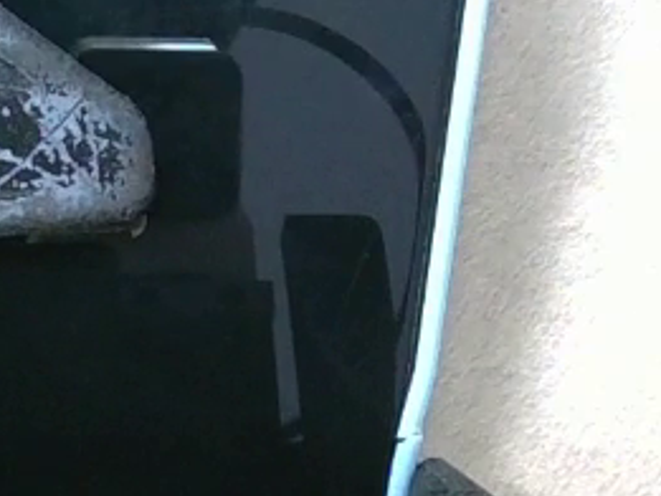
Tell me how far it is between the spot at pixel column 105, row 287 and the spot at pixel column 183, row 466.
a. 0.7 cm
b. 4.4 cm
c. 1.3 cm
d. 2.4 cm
d
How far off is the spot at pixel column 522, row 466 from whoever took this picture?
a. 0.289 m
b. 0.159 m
b
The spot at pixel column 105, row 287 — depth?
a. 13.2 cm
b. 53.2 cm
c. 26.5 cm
a
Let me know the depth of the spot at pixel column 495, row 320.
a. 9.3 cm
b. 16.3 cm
b
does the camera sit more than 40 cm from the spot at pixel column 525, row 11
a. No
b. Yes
a
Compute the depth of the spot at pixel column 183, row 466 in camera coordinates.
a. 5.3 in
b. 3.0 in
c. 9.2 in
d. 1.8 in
a
